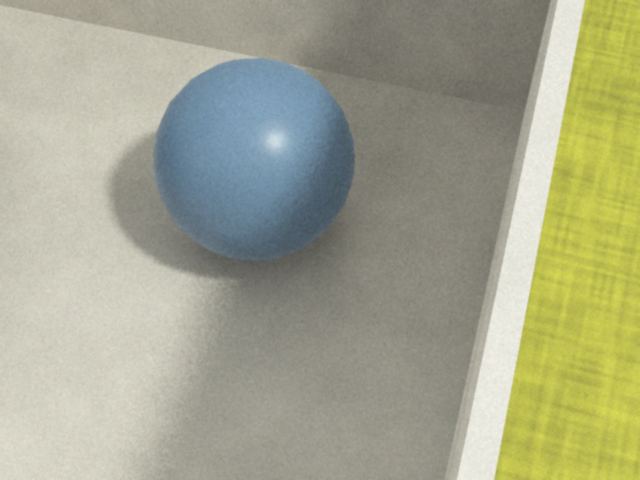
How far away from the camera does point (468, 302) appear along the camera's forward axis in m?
0.388

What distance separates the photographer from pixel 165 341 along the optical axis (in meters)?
0.376

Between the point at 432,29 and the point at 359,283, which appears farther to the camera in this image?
the point at 432,29

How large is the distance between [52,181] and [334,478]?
0.154 m

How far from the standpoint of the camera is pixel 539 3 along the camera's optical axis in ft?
1.308

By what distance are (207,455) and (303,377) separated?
0.040m

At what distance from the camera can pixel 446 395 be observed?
0.366 meters

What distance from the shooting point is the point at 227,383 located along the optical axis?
367 millimetres

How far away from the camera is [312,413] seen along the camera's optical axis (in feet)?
1.186

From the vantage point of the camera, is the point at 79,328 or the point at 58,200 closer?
the point at 79,328

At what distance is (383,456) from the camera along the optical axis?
353 millimetres

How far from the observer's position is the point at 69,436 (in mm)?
355

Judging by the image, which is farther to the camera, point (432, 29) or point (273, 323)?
point (432, 29)

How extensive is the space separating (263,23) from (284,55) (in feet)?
0.055

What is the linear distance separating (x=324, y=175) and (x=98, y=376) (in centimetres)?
9.7

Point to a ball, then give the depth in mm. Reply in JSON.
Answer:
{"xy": [254, 159], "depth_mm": 347}

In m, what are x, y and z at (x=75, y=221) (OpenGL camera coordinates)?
(-0.086, 0.007, -0.405)

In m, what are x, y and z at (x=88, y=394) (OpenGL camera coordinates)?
(-0.074, -0.049, -0.364)
